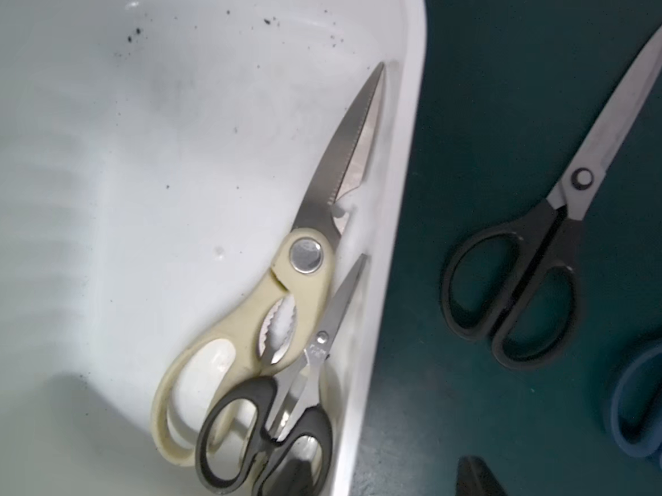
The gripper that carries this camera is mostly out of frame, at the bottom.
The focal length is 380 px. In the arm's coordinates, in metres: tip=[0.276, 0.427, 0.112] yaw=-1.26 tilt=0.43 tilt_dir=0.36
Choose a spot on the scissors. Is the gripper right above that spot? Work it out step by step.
Scissors: at (542, 234)
Going straight down, the gripper lands at: (366, 448)
Gap right in the image ~ 0.081 m
Gap up in the image ~ 0.064 m
Image right, in the arm's axes = (cos(yaw), sin(yaw)) = (cos(-1.26), sin(-1.26)) = (0.306, -0.952)
Image up, in the arm's axes = (-sin(yaw), cos(yaw)) = (0.952, 0.306)
Move = gap right * image right + gap up * image up = 0.081 * (0.306, -0.952) + 0.064 * (0.952, 0.306) = (0.086, -0.058) m
Target = tip + move = (0.276, 0.427) + (0.086, -0.058) = (0.362, 0.369) m
Distance to move = sqrt(0.086**2 + (-0.058)**2) = 0.104 m
Lined up (within 0.02 m)? 0.104 >= 0.02, so no
